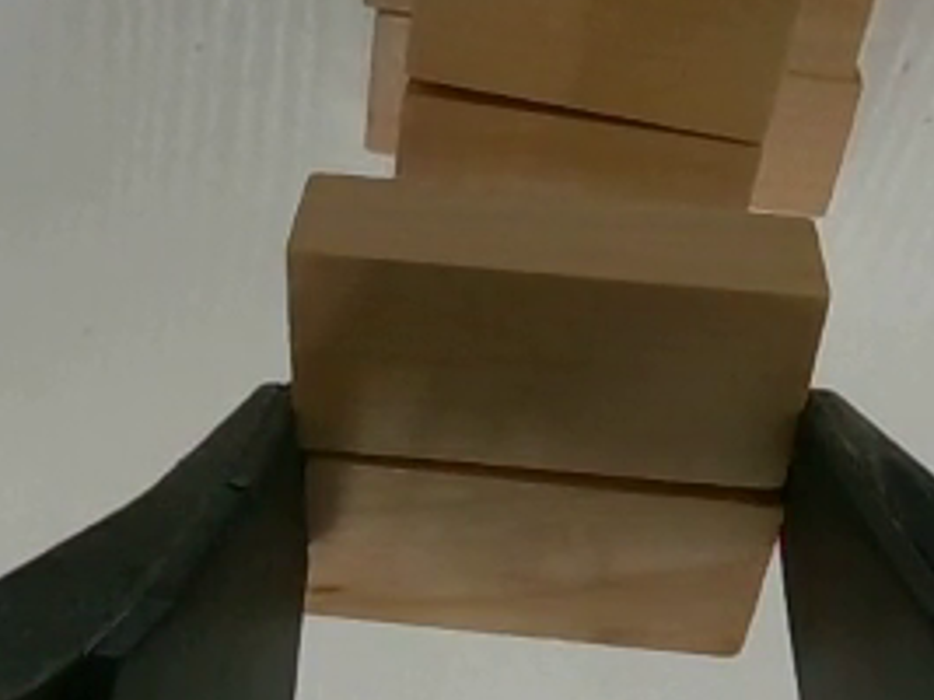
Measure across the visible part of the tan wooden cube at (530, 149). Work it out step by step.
Actual size ~ 4.9 cm
Edge pixels: (401, 128), (750, 186)
Size in pixels = sqrt((750 - 401)**2 + (186 - 128)**2) = 354 px
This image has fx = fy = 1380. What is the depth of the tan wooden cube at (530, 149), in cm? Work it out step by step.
Distance from the camera = focal length * actual size / size in pixels = 1380 * 4.9 / 354 = 19.1 cm
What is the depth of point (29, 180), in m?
0.238
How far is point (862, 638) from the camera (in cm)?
10.8
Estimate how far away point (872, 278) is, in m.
0.242
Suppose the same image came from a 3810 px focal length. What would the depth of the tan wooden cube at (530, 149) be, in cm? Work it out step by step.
Distance from the camera = focal length * actual size / size in pixels = 3810 * 4.9 / 354 = 52.7 cm
